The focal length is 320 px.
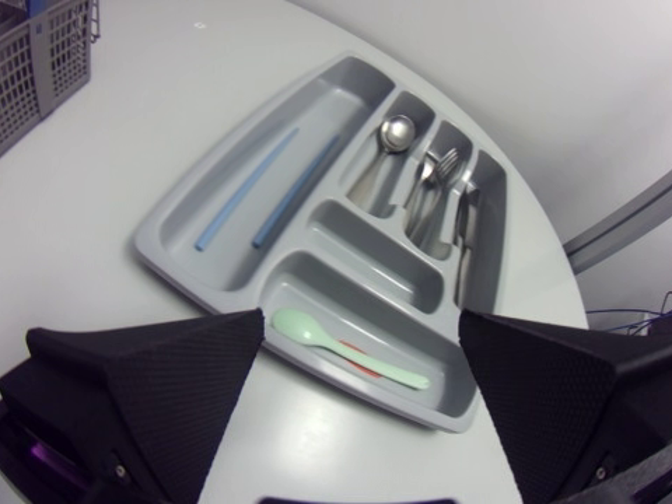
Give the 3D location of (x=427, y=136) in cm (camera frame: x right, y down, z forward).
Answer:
(10.7, -13.7, 34.8)

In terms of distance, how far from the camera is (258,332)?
4.29 inches

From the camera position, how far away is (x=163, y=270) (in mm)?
178

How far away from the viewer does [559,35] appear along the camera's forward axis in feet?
1.277

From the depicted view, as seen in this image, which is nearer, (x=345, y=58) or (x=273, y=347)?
(x=273, y=347)

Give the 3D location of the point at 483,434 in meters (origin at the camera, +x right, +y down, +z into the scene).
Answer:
(0.138, 0.181, 0.249)

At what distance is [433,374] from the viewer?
257mm

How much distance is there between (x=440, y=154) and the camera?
1.323ft

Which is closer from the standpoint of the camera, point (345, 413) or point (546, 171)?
point (345, 413)

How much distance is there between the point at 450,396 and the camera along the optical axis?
243 mm

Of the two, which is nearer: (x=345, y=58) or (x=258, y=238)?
(x=258, y=238)

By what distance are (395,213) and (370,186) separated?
73 mm

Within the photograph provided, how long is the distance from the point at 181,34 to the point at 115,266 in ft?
1.145

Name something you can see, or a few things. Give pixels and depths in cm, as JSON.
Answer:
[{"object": "green spoon", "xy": [328, 342], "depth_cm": 23.3}]

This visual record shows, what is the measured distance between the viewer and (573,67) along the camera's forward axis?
1.388 ft

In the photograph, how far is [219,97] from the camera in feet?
1.004

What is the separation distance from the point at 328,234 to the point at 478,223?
221mm

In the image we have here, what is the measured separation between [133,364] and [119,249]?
0.195 m
